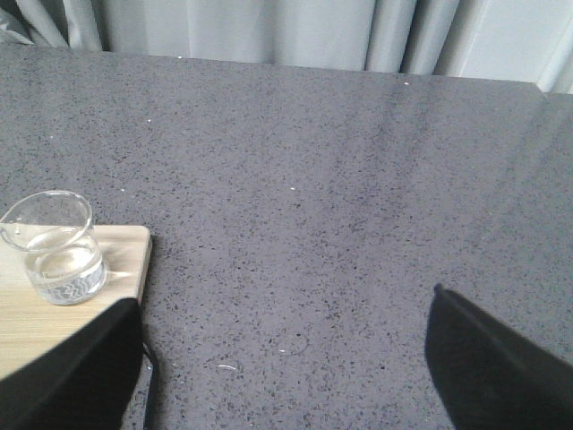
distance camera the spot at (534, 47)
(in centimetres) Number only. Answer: 58.5
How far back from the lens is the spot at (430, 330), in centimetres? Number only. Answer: 11.8
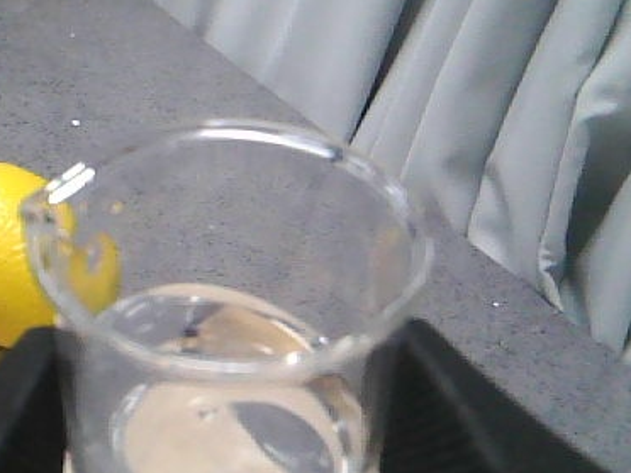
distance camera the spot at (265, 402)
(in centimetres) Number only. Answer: 10.2
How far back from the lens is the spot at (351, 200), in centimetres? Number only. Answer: 11.7
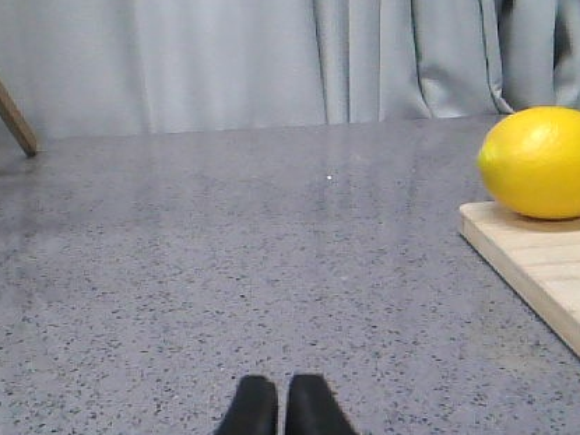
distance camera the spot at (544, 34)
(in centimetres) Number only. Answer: 73.3
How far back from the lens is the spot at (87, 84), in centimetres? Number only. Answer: 74.1
